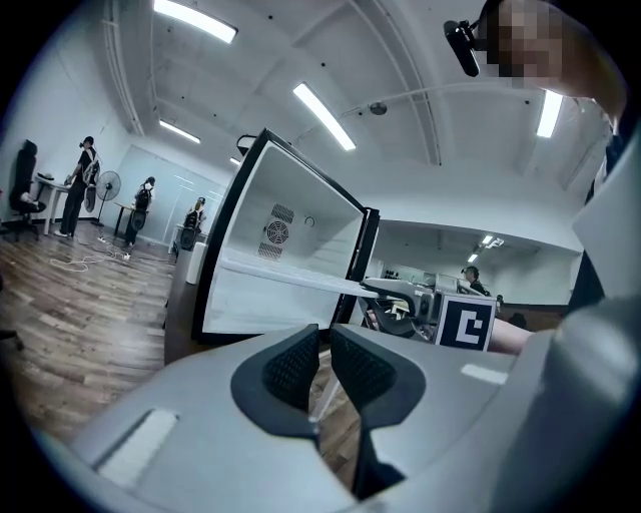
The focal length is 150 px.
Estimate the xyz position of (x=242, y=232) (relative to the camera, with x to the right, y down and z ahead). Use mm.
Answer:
(-252, -66, 445)

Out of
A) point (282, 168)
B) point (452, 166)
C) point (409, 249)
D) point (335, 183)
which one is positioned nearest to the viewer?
point (282, 168)

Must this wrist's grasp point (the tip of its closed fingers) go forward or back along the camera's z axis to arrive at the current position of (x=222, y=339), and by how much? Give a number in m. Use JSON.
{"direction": "forward", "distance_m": 0.145}

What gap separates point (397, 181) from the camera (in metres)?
2.662

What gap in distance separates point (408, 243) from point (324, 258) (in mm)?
5407

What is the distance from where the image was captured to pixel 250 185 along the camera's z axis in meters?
0.431

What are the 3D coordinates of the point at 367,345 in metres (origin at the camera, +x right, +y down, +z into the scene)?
(0.025, 0.051, 0.074)

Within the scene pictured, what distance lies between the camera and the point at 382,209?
9.231 feet

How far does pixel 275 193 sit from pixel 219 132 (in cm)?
448.7

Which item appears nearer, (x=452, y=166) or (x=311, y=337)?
(x=311, y=337)

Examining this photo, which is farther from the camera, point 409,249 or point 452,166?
point 409,249

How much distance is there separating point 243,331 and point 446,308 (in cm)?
35.7

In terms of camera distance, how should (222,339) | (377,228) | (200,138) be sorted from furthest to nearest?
(200,138), (377,228), (222,339)

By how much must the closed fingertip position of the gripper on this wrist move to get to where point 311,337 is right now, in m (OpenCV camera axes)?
(-0.015, 0.003, -0.016)

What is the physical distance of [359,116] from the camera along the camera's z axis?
6.514ft

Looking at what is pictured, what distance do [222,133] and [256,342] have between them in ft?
16.090

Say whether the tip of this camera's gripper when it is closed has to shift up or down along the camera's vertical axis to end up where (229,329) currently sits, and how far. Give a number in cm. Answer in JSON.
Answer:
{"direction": "down", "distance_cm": 10.5}

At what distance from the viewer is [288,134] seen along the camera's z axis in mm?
2813

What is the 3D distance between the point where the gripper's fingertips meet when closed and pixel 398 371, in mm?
64

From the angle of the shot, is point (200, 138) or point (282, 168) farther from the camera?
point (200, 138)

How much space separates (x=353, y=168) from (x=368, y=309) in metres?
3.875

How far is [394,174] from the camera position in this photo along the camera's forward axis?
2717 millimetres

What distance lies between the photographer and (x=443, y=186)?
210.9 cm

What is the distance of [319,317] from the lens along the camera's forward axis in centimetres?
45.4

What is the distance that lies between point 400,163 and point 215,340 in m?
3.644

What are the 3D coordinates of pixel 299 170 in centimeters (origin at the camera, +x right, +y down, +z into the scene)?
(-5.4, -20.0, 33.5)

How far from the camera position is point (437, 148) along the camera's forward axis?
178.6 centimetres
